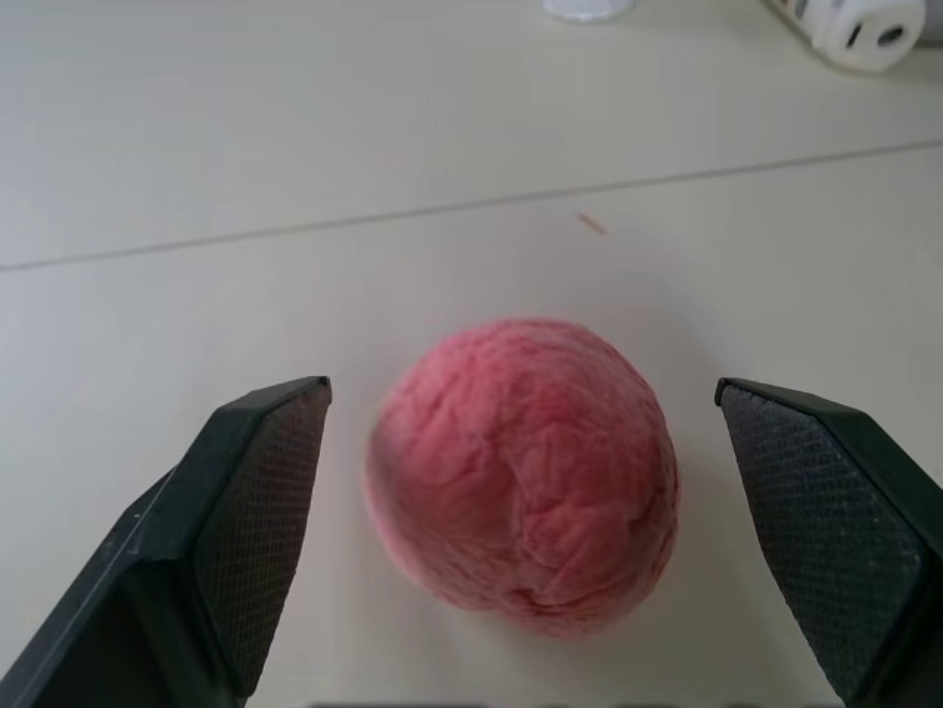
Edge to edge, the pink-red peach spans 2.0 inches.
